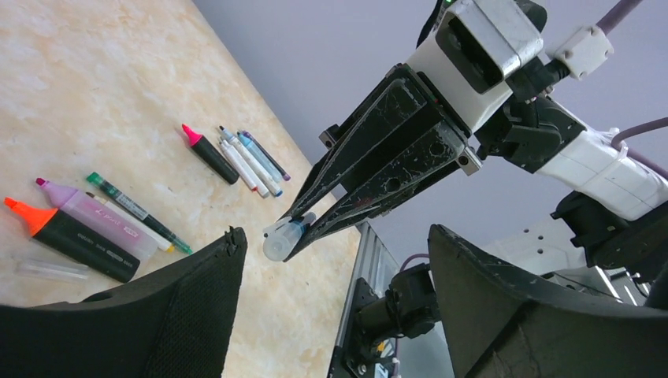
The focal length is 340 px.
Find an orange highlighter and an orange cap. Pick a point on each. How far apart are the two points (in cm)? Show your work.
Orange highlighter: at (57, 230), depth ~ 24.5 cm
Orange cap: at (38, 216), depth ~ 24.2 cm
Offset across the image ~ 1.5 cm
Depth offset = 24.5 - 24.2 = 0.3 cm
Distance = sqrt(offset across the image**2 + depth offset**2) = sqrt(1.5**2 + 0.3**2) = 1.5 cm
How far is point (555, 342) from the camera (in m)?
0.062
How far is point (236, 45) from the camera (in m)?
0.738
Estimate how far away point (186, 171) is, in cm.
41.1
